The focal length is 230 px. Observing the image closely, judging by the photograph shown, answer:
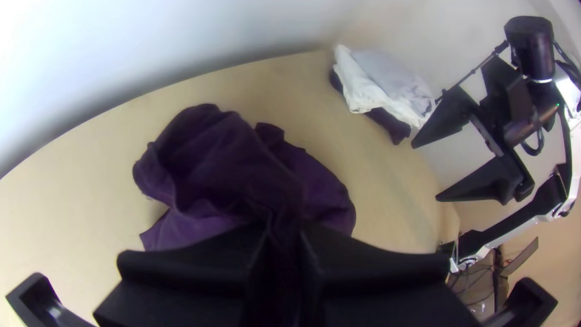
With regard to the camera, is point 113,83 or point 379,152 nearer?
point 113,83

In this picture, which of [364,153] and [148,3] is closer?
[148,3]

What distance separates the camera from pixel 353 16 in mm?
738

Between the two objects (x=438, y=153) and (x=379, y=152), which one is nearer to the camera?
(x=379, y=152)

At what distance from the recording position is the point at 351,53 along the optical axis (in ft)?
1.71

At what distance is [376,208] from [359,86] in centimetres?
27.2

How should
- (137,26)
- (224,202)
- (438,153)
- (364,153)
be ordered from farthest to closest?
1. (438,153)
2. (364,153)
3. (137,26)
4. (224,202)

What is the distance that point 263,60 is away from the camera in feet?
1.55

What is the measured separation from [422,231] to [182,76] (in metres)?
0.69

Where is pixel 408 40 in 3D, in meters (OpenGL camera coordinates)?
(0.757, 0.773, -1.132)

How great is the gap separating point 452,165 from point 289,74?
3.841 feet

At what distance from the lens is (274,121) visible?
1.320ft

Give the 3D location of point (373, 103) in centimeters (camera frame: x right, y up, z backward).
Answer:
(20.9, 15.1, -52.5)

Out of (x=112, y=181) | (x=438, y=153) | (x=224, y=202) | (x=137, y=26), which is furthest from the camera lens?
(x=438, y=153)

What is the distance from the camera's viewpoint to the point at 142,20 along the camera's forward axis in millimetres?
259

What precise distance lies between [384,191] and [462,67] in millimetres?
1122

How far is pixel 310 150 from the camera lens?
413mm

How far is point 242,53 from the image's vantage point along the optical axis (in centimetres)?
54.0

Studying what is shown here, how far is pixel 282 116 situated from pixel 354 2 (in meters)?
0.62

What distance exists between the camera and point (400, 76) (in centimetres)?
45.1

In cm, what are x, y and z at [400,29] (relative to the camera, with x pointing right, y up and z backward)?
(71.0, 84.9, -112.0)

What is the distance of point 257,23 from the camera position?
478 millimetres

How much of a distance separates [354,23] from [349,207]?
834mm
